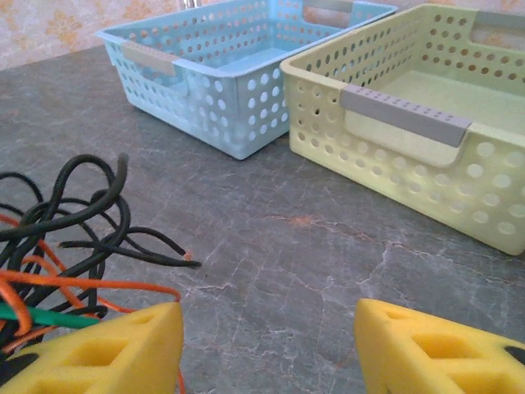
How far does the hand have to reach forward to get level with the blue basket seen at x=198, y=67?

19.0 cm

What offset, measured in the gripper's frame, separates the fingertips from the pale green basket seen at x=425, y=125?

right 9.2 cm, up 2.8 cm, forward 11.6 cm

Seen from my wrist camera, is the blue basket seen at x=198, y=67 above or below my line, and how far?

up 5.3 cm

